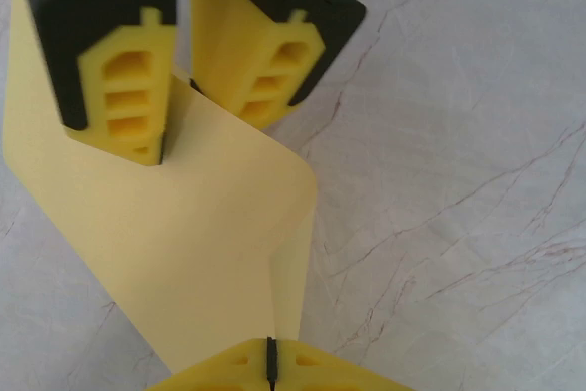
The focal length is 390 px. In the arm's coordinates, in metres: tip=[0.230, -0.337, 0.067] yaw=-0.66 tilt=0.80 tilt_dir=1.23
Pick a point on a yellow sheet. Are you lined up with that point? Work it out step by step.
Yellow sheet: at (196, 240)
Going straight down, the gripper lands at: (317, 353)
Error right in the picture ≈ -0.034 m
Error up in the picture ≈ 0.038 m
Picture right, in the arm's axes = (cos(yaw), sin(yaw)) = (cos(-0.66), sin(-0.66)) = (0.790, -0.613)
Picture up, in the arm's axes = (-sin(yaw), cos(yaw)) = (0.613, 0.790)
Move = error right · picture right + error up · picture up = -0.034 · (0.790, -0.613) + 0.038 · (0.613, 0.790) = (-0.004, 0.051) m
New position = tip + move = (0.230, -0.337) + (-0.004, 0.051) = (0.226, -0.286) m
Distance to move = √((-0.004)² + 0.051²) = 0.051 m
Lined up (within 0.02 m)? 0.051 ≥ 0.02, so no
